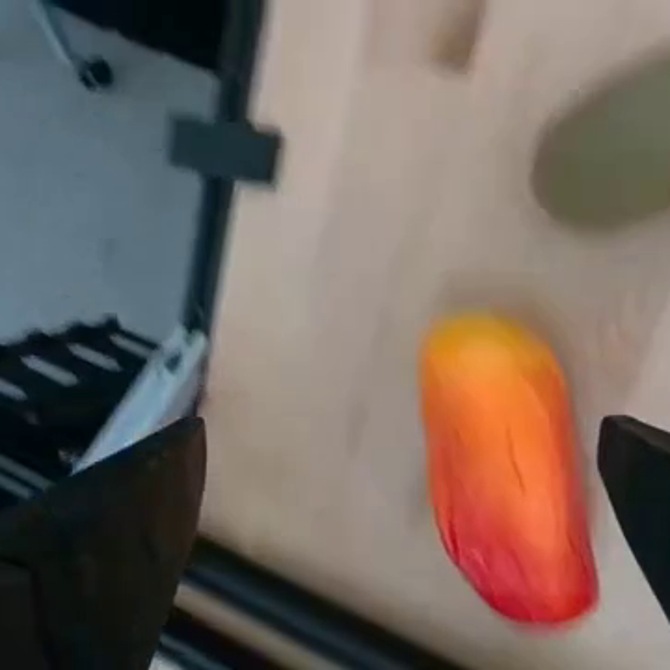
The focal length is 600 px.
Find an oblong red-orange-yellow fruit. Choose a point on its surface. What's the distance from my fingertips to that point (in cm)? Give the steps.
Where the fingertips would meet: at (401, 439), depth ≈ 10.9 cm
Oblong red-orange-yellow fruit: at (503, 477), depth ≈ 19.3 cm
Forward = object depth − fingertip depth = 19.3 − 10.9 = 8.4 cm
Right of the fingertips ≈ 4.1 cm
Down from the fingertips ≈ 2.7 cm
Distance = √(forward² + right² + down²) = √(8.4² + 4.1² + 2.7²) = 9.7 cm
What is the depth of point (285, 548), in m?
0.301
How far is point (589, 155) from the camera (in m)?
0.175
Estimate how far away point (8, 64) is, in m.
1.290
